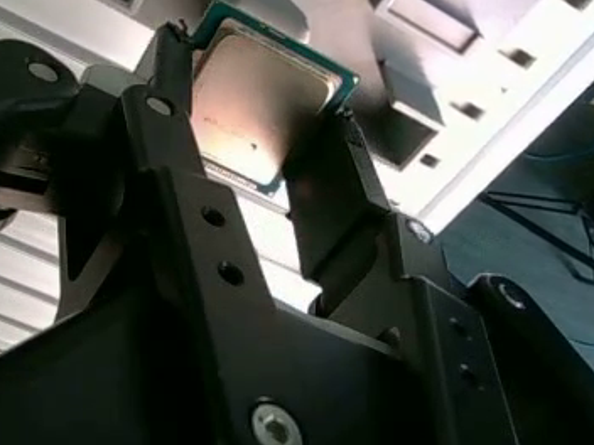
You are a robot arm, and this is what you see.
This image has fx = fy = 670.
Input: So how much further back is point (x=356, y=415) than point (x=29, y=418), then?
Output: about 22 mm
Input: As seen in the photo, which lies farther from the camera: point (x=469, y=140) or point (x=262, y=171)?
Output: point (x=469, y=140)
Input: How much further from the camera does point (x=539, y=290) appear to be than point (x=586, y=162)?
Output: about 250 mm
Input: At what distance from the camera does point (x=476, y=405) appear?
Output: about 88 mm
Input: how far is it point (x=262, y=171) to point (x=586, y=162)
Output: about 1495 mm
